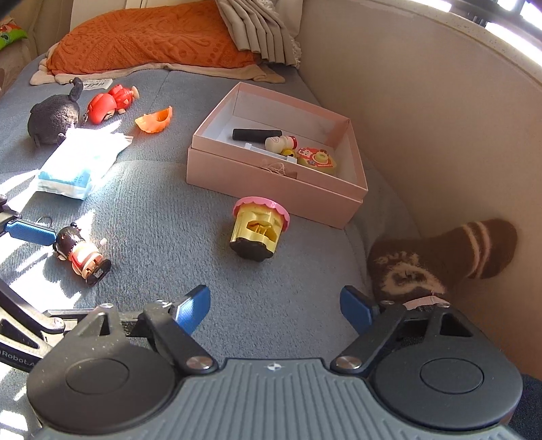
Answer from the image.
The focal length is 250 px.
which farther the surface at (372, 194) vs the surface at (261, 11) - the surface at (261, 11)
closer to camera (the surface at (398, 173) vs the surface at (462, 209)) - the surface at (462, 209)
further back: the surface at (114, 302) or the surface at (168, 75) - the surface at (168, 75)
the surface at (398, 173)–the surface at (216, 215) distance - 302 millimeters
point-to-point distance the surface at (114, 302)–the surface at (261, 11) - 714 millimeters
